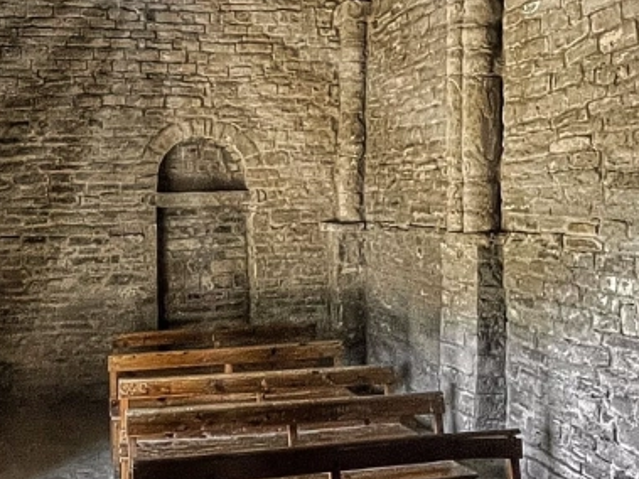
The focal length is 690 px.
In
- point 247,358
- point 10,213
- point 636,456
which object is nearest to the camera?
point 636,456

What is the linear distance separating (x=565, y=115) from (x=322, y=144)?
3.80 metres

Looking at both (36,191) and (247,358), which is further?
(36,191)

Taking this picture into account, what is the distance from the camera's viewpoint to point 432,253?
7.05 meters

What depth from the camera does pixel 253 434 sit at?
16.7ft

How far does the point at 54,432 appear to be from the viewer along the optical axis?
6.78 meters

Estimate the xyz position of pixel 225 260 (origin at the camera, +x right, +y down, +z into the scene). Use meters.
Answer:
(-1.16, 0.26, 8.42)

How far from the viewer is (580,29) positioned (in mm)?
5166

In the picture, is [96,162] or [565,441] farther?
[96,162]

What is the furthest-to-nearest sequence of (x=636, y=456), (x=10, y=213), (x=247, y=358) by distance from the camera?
1. (x=10, y=213)
2. (x=247, y=358)
3. (x=636, y=456)

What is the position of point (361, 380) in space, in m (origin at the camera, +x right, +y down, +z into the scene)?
(0.32, 1.10, 5.56)

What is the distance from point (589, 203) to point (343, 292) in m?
3.94

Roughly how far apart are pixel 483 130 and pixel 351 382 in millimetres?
2425

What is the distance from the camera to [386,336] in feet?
26.7

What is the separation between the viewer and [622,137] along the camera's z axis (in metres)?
4.78

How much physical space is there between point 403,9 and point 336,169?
2.09m

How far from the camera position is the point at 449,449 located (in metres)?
3.76

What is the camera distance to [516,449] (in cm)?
388

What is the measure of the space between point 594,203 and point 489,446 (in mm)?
2048

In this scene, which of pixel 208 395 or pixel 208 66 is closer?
pixel 208 395

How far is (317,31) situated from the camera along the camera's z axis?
8559 millimetres

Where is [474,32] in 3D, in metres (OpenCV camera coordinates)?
(1.32, -1.78, 6.09)

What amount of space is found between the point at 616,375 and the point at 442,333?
1.93 m
